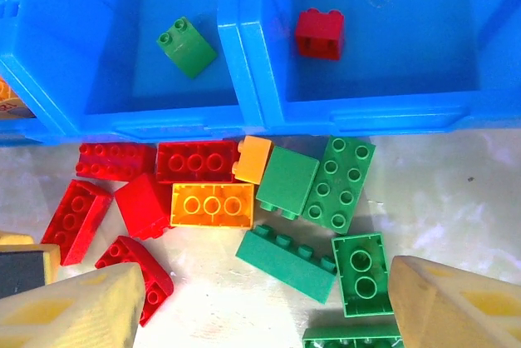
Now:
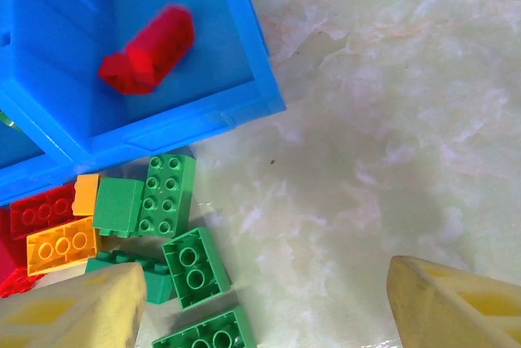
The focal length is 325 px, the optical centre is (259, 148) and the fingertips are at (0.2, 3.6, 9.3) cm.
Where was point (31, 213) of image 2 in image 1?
[179, 160]
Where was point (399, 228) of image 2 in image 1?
out of view
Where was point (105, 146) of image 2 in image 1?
[303, 117]
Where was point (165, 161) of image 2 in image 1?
[351, 146]
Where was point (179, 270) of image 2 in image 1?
[347, 272]
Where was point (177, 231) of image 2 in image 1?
[349, 227]
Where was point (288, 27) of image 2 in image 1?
out of view
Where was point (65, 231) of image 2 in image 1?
[216, 191]
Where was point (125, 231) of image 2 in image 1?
[292, 212]
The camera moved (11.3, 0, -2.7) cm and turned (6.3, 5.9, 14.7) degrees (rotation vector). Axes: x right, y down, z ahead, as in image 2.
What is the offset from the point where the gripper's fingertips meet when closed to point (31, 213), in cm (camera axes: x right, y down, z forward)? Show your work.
Same point in image 1: (179, 160)
Lens distortion: small
Without the rotation = (179, 160) rotated by (-6.3, -5.9, -14.7) degrees = (152, 222)
Shift in x = 152 - 31 = 121 px
Pixels from centre = 152 - 259 = -107 px
Depth = (focal length * move right - pixels from centre * move ahead) / shift = (325 * 11.3 - (-107) * (-2.7)) / 121 = (3672.5 - 288.9) / 121 = 3383.6 / 121 = 28.0 cm
Right of the camera ≈ -20.0 cm
Down from the camera ≈ 5.6 cm
Offset = (right, down, depth) - fingertips = (-20.0, 5.6, 28.0) - (0.2, 3.6, 9.3) = (-20.2, 2.0, 18.7) cm
Is that point where the fingertips would close? no
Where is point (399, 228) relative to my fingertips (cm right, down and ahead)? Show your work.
Same point in image 1: out of view, so can't triangulate
Estimated depth ≈ 22.3 cm
Right of the camera = (x - centre x) * depth / focal length = (399 - 259) * 22.3 / 325 = 9.6 cm
Down from the camera = (y - centre y) * depth / focal length = (228 - 148) * 22.3 / 325 = 5.5 cm
Offset = (right, down, depth) - fingertips = (9.6, 5.5, 22.3) - (0.2, 3.6, 9.3) = (9.4, 1.9, 13.0) cm
Is that point where the fingertips would close? no
